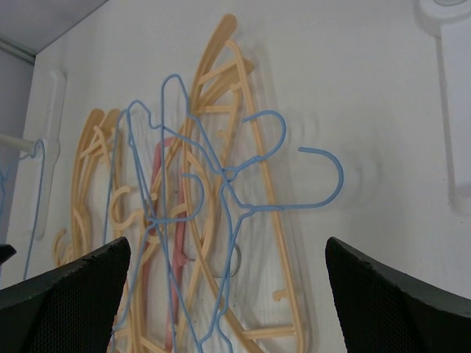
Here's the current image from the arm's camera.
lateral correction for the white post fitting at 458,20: right
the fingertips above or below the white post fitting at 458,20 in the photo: below
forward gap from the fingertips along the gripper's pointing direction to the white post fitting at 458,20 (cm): 19.7
